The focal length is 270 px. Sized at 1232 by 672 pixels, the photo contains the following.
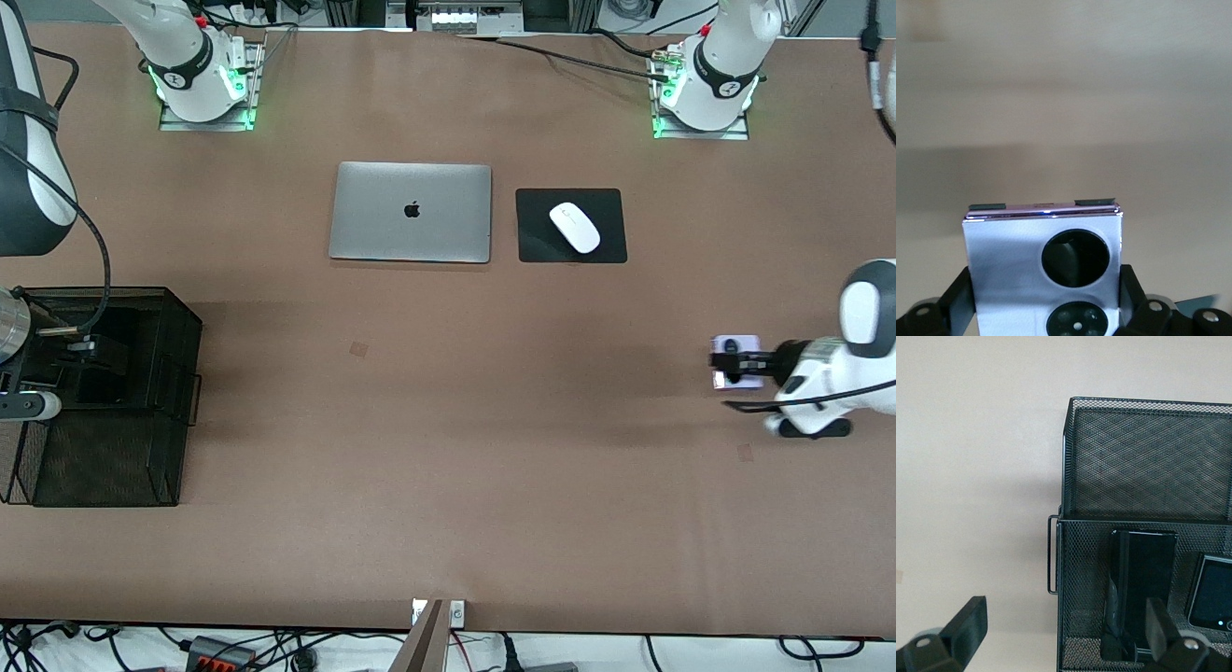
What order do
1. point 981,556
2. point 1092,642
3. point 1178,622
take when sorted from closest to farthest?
point 1178,622 → point 1092,642 → point 981,556

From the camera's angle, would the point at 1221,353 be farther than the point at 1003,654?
No

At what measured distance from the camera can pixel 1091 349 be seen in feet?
1.262

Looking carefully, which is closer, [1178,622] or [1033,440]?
[1178,622]

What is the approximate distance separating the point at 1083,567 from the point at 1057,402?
24.2 centimetres

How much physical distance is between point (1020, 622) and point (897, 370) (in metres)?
0.429

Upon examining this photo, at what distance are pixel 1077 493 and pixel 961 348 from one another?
26.7 cm

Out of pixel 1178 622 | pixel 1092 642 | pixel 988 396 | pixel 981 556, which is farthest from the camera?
pixel 981 556

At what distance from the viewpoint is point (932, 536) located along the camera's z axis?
1.470ft

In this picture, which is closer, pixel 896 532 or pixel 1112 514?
pixel 1112 514

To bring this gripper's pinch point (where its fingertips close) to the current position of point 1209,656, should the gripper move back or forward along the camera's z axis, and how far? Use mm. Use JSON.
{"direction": "back", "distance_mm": 68}

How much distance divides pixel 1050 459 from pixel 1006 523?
0.122m

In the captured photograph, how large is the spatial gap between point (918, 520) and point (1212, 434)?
0.470 metres

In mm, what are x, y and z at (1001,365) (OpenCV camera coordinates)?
(-89, -201, 399)

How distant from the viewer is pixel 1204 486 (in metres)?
0.395

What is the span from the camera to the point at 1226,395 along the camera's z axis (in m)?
0.377

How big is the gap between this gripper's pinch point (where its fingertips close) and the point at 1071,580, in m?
0.148

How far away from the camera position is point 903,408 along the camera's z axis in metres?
0.420

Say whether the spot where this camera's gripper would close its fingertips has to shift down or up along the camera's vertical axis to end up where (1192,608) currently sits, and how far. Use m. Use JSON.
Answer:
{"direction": "down", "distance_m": 0.054}

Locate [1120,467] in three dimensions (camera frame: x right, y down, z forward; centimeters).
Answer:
(8.5, -5.4, 40.2)

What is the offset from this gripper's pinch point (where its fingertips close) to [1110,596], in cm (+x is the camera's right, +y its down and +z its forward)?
(4.8, 4.2, 13.0)

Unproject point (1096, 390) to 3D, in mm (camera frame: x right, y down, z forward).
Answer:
(48, -166, 392)

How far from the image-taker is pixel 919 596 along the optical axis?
467mm

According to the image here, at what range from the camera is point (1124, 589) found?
11.41 inches

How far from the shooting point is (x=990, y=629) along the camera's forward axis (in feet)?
1.527

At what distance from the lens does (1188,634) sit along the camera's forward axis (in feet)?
0.917

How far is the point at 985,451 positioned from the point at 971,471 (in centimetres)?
3.8
